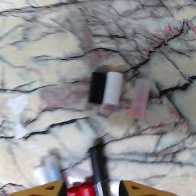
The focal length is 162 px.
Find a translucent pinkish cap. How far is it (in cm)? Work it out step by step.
Pixel: (139, 101)
Endpoints: (135, 118), (144, 78)
Size in pixels = √((144 − 135)² + (118 − 78)²) = 41 px
Real size ≈ 4.1 cm
Distance from the camera = focal length × real size ÷ size in pixels = 162 × 4.1 ÷ 41 = 16.2 cm
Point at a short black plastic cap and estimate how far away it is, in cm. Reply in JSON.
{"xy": [97, 88], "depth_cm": 15.7}
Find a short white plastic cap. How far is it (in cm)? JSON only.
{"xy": [112, 88], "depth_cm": 15.3}
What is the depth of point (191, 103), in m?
0.15
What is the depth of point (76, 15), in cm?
17.9
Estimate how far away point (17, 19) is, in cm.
20.1
